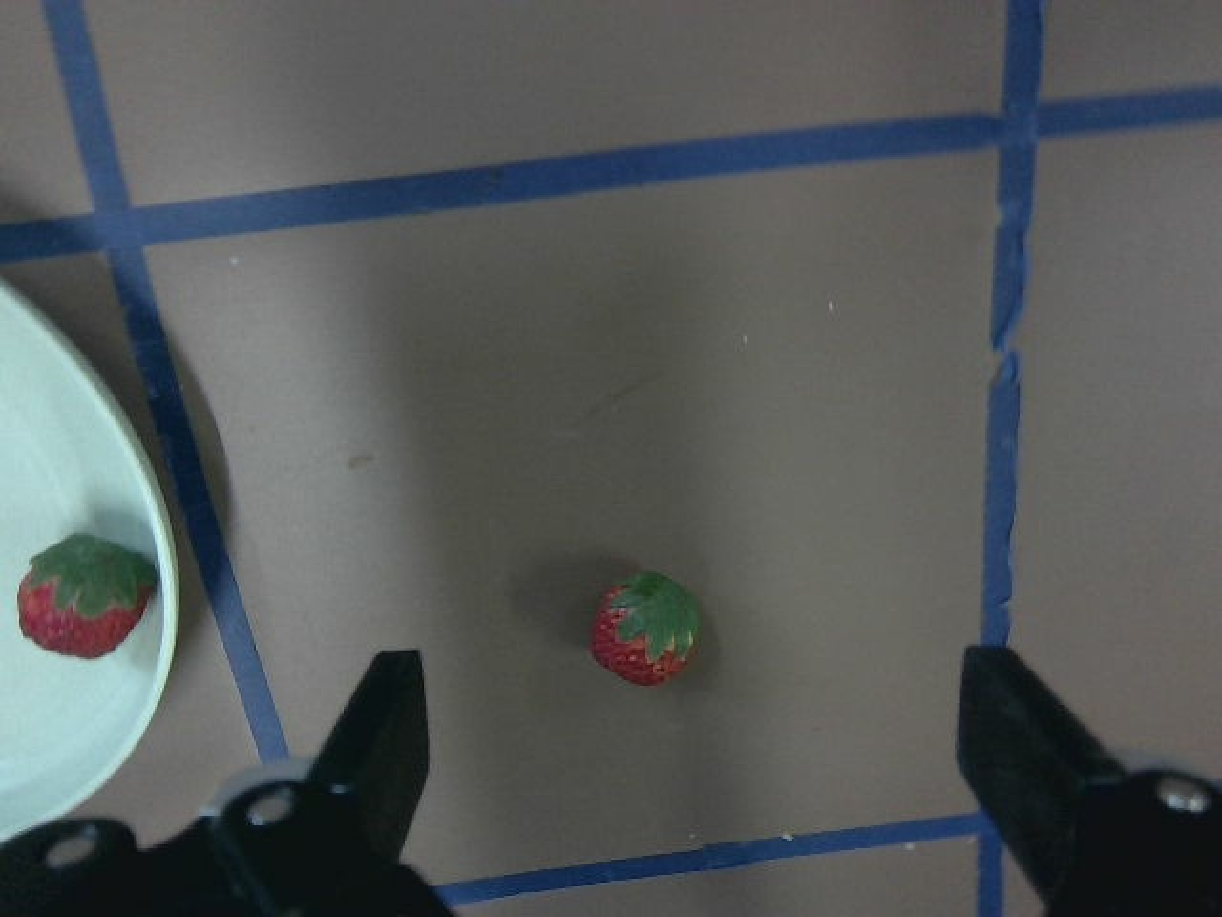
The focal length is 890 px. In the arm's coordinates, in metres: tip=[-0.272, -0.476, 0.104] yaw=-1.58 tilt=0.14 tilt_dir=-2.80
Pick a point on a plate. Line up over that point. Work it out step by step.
Plate: at (73, 463)
Spot straight below the gripper: (653, 461)
Offset right in the image ≈ -0.162 m
Offset up in the image ≈ 0.009 m
Image right, in the arm's axes = (cos(yaw), sin(yaw)) = (cos(-1.58), sin(-1.58)) = (-0.009, -1.000)
Image up, in the arm's axes = (-sin(yaw), cos(yaw)) = (1.000, -0.009)
Move = offset right × image right + offset up × image up = -0.162 × (-0.009, -1.000) + 0.009 × (1.000, -0.009) = (0.010, 0.162) m
New position = tip + move = (-0.272, -0.476) + (0.010, 0.162) = (-0.262, -0.314) m
Distance to move = √(0.010² + 0.162²) = 0.162 m
Lined up to begin with (within 0.02 m)? 0.162 ≥ 0.02, so no
